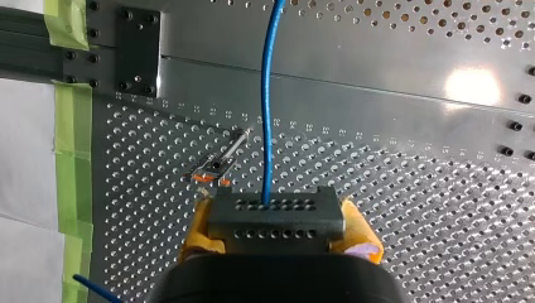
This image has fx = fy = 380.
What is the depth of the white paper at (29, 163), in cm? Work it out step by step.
True size ≈ 20.0 cm
Edges: (29, 82), (29, 222)
Size in pixels = 222 − 82 = 140 px
Depth = focal length × true size ÷ size in pixels = 380 × 20.0 ÷ 140 = 54.3 cm
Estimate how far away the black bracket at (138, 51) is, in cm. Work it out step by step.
True size ≈ 5.3 cm
Edges: (116, 51), (159, 52)
Size in pixels = √((159 − 116)² + (52 − 51)²) = 43 px
Depth = focal length × true size ÷ size in pixels = 380 × 5.3 ÷ 43 = 46.8 cm
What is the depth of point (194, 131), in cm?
47.6
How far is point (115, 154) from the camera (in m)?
0.50
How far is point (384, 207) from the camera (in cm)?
47.5
